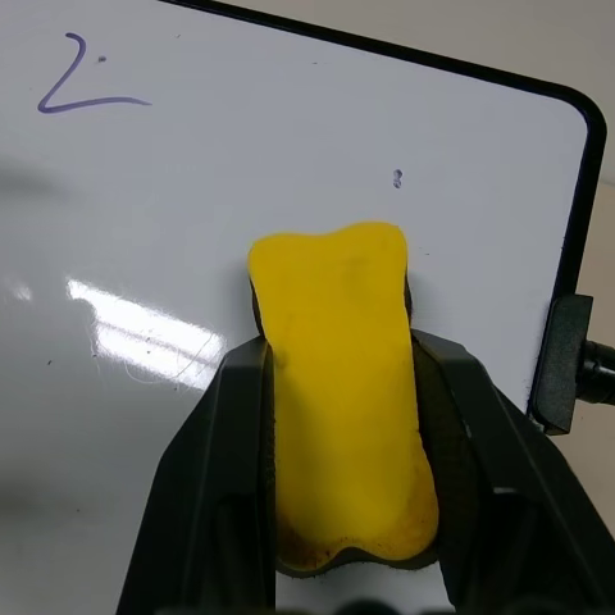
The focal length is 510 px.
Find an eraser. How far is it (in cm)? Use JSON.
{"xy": [341, 396], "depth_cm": 9.2}
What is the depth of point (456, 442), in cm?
7.3
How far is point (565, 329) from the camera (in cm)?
12.3
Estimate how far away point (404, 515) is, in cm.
8.1
